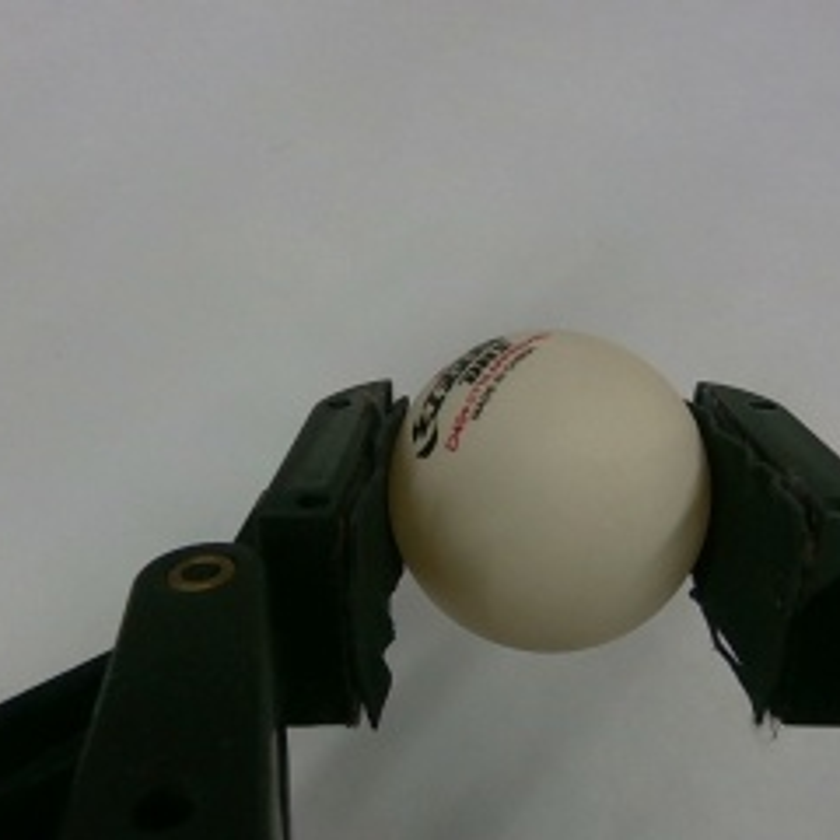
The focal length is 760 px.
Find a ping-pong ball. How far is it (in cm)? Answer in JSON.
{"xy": [547, 460], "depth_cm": 7.4}
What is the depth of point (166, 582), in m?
0.062
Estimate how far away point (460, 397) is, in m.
0.079
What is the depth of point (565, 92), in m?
0.239
